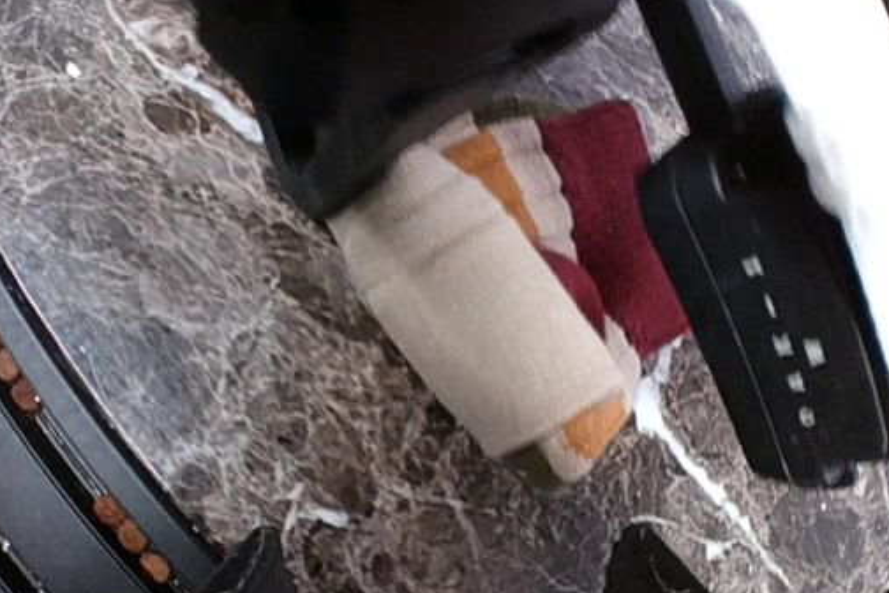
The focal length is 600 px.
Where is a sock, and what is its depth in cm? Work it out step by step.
Location: (595, 147)
Endpoints: (584, 111), (657, 349)
Span in the image = sqrt((657 - 584)^2 + (349 - 111)^2) = 249 px
True span: about 6.9 cm
Depth = focal length * true span / span in the image = 600 * 6.9 / 249 = 16.6 cm
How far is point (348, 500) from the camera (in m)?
0.14
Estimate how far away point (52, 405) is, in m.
0.12
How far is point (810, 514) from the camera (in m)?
0.19
